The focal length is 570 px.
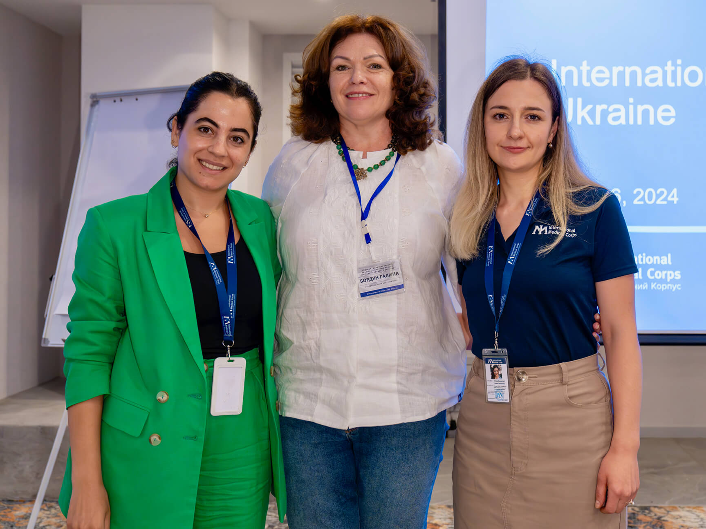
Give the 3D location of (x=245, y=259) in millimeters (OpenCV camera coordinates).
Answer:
(-274, -12, 1459)

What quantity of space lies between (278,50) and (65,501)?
490 cm

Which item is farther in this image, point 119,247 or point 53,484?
point 53,484

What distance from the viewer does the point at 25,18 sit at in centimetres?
461

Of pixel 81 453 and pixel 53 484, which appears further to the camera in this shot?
pixel 53 484

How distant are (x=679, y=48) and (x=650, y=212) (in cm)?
88

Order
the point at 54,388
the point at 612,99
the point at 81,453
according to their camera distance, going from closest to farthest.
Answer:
the point at 81,453, the point at 612,99, the point at 54,388

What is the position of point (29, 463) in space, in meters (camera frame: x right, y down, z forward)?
(-1.89, 1.17, 3.38)

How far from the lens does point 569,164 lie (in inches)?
58.2

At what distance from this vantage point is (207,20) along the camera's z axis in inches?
179

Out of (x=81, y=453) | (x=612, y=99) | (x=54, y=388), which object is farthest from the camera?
(x=54, y=388)

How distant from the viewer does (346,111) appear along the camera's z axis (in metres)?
1.58

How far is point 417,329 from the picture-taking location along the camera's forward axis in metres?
1.48

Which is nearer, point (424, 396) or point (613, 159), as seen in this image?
point (424, 396)

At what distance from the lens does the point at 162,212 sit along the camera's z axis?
1399 millimetres

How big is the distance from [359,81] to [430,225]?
0.43m

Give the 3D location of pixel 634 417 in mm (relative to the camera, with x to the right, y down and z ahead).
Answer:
(652, 355, 1313)

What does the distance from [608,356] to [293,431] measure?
810 mm

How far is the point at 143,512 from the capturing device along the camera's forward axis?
4.27 feet

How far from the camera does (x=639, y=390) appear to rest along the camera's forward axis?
133cm

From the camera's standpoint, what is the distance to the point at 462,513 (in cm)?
144

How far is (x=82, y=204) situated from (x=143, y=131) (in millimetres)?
519

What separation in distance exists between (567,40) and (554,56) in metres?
0.10
